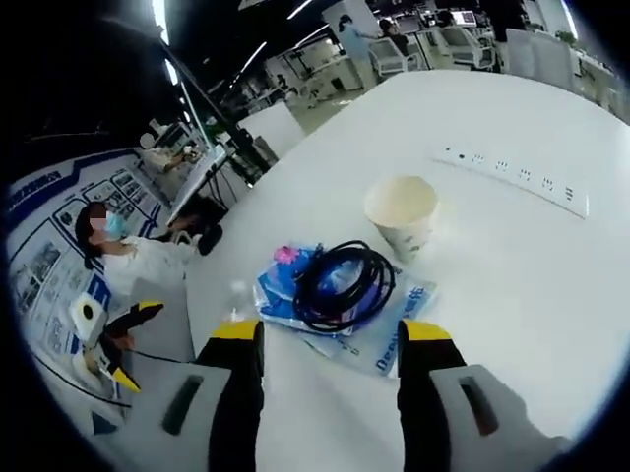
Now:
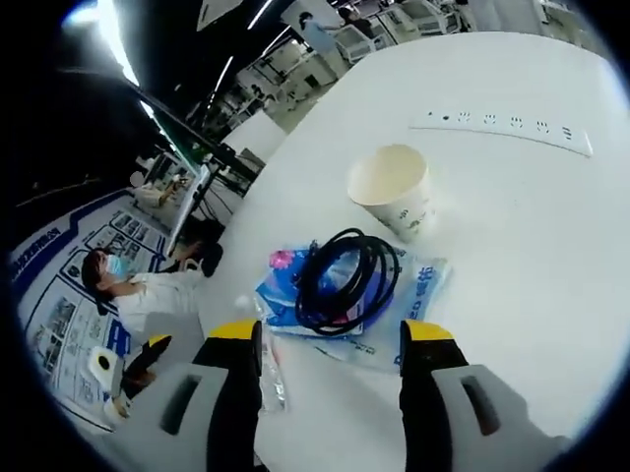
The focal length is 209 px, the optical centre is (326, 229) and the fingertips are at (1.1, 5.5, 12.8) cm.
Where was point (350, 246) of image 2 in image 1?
[354, 256]
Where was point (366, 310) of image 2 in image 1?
[359, 315]
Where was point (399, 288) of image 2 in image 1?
[391, 301]
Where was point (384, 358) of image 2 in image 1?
[367, 360]
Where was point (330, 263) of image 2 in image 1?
[332, 267]
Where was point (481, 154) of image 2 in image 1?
[486, 198]
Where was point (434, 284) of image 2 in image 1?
[422, 303]
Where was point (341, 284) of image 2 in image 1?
[341, 289]
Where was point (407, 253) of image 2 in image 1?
[402, 272]
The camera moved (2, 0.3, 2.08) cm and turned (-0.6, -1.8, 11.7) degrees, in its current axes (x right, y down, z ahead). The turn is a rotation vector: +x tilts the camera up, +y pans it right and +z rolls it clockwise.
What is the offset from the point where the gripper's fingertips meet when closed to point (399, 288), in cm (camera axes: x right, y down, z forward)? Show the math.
Same point in image 1: (391, 301)
Lens distortion: too large to triangulate
Depth ≈ 18.0 cm
Right of the camera ≈ 6.8 cm
Down from the camera ≈ 5.5 cm
From the fingertips = (right, down, depth) - fingertips = (6.8, 5.5, 18.0) - (1.1, 5.5, 12.8) = (5.7, 0.0, 5.2) cm
Would the fingertips close on that exact spot? no
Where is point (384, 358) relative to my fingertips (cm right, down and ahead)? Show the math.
Same point in image 1: (367, 360)
Lens distortion: too large to triangulate
Depth ≈ 14.9 cm
Right of the camera ≈ 5.0 cm
Down from the camera ≈ 11.1 cm
From the fingertips = (right, down, depth) - fingertips = (5.0, 11.1, 14.9) - (1.1, 5.5, 12.8) = (3.9, 5.6, 2.1) cm
Would the fingertips close on that exact spot? no
